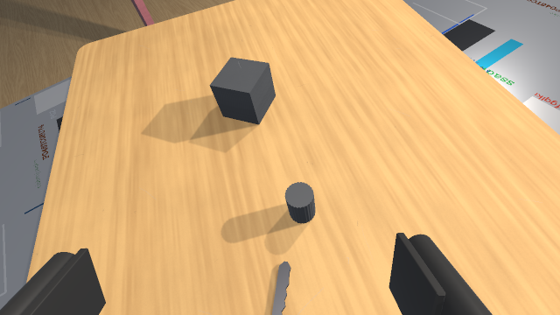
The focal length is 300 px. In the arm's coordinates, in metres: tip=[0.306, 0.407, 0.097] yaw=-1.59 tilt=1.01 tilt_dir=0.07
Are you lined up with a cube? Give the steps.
Cube: at (244, 89)
Where the gripper would land, going straight down: (280, 307)
Error right in the picture ≈ -0.016 m
Error up in the picture ≈ 0.143 m
Picture right, in the arm's axes = (cos(yaw), sin(yaw)) = (cos(-1.59), sin(-1.59)) = (-0.019, -1.000)
Picture up, in the arm's axes = (-sin(yaw), cos(yaw)) = (1.000, -0.019)
Move = error right · picture right + error up · picture up = -0.016 · (-0.019, -1.000) + 0.143 · (1.000, -0.019) = (0.143, 0.013) m
New position = tip + move = (0.306, 0.407) + (0.143, 0.013) = (0.449, 0.420) m
Length of the move = √(0.143² + 0.013²) = 0.144 m
Lined up (within 0.02 m)? 0.144 ≥ 0.02, so no
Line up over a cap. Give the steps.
Cap: at (300, 202)
Where the gripper would land, going straight down: (280, 307)
Error right in the picture ≈ 0.017 m
Error up in the picture ≈ 0.051 m
Picture right, in the arm's axes = (cos(yaw), sin(yaw)) = (cos(-1.59), sin(-1.59)) = (-0.019, -1.000)
Picture up, in the arm's axes = (-sin(yaw), cos(yaw)) = (1.000, -0.019)
Move = error right · picture right + error up · picture up = 0.017 · (-0.019, -1.000) + 0.051 · (1.000, -0.019) = (0.051, -0.018) m
New position = tip + move = (0.306, 0.407) + (0.051, -0.018) = (0.357, 0.389) m
Length of the move = √(0.051² + (-0.018)²) = 0.054 m
Lined up before the move (within 0.02 m)? 0.054 ≥ 0.02, so no
